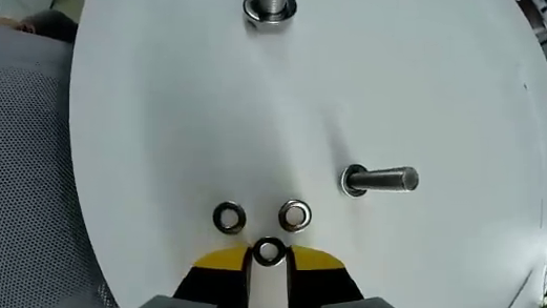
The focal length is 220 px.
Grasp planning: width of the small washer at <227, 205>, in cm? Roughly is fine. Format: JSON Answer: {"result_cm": 2}
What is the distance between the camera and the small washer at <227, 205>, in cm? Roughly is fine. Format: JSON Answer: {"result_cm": 13}
